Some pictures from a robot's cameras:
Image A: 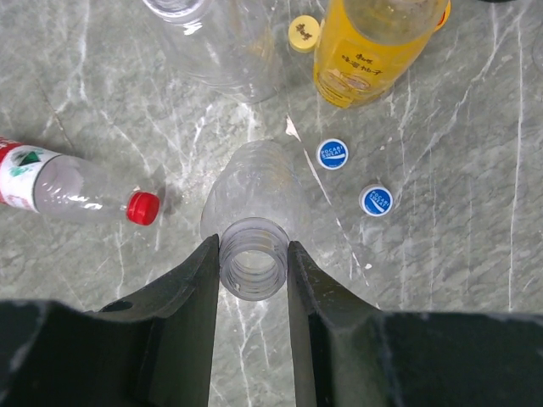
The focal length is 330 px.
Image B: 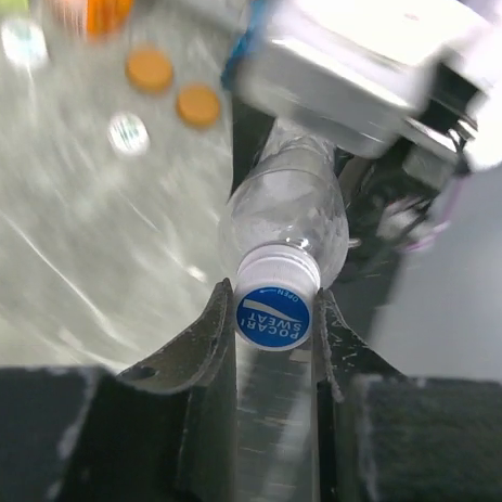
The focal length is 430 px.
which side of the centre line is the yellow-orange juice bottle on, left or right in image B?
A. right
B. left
B. left
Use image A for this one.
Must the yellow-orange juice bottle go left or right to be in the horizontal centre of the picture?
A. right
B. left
B. left
